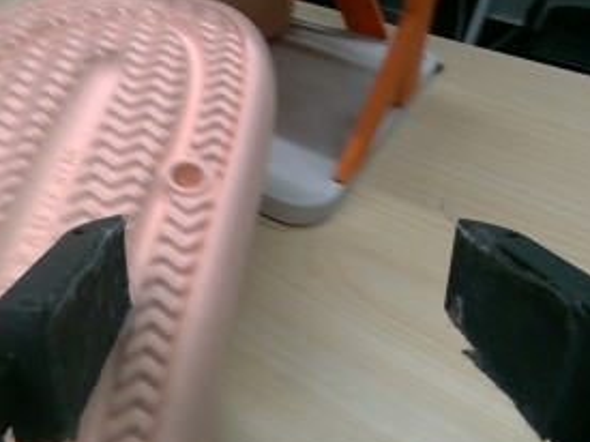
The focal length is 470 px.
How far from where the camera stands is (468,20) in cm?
194.3

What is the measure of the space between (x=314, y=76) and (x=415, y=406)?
0.814 feet

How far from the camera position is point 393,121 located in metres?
0.31

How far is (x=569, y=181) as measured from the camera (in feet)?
0.99

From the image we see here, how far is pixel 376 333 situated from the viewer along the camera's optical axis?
0.636 feet

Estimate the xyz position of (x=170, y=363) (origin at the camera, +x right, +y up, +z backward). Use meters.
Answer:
(-0.026, -0.030, -0.096)

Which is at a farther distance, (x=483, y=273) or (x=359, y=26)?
(x=359, y=26)

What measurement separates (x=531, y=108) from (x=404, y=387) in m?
0.28

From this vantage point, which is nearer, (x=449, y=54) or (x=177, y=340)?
(x=177, y=340)

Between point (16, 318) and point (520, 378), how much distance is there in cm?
7.7

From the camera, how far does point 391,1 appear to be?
2.22 meters

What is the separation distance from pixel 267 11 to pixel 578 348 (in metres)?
0.35

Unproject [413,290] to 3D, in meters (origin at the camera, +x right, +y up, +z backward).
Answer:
(0.052, -0.031, -0.214)

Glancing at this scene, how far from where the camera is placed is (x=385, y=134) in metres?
0.30

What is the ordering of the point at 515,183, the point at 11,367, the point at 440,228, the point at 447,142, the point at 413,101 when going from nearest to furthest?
the point at 11,367
the point at 440,228
the point at 515,183
the point at 447,142
the point at 413,101

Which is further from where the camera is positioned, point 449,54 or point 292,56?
point 449,54

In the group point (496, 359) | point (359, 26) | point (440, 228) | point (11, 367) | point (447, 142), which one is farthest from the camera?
point (359, 26)

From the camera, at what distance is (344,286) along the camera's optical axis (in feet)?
0.69

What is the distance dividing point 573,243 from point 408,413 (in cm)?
14.5

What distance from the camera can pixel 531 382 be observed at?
0.08m

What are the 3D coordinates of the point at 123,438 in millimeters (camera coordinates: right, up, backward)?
(-33, -42, -88)

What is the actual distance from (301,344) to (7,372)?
13.5 centimetres

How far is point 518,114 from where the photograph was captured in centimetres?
36.4
